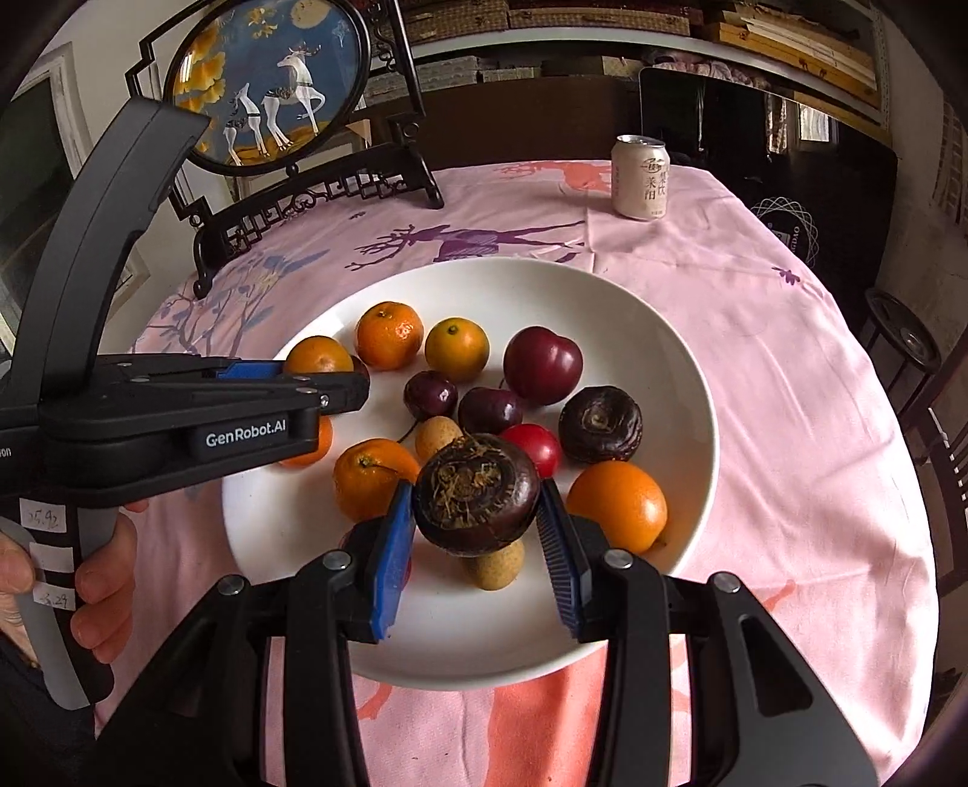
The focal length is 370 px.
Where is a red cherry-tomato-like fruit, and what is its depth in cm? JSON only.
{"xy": [539, 444], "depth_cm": 15.3}
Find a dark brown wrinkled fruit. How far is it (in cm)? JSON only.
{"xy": [475, 493], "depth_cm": 10.6}
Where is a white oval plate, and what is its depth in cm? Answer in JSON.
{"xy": [455, 635], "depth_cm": 12.4}
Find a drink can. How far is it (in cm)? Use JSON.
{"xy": [640, 160], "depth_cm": 29.7}
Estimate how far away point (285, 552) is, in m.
0.153
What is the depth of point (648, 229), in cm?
32.5
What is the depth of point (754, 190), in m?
1.547
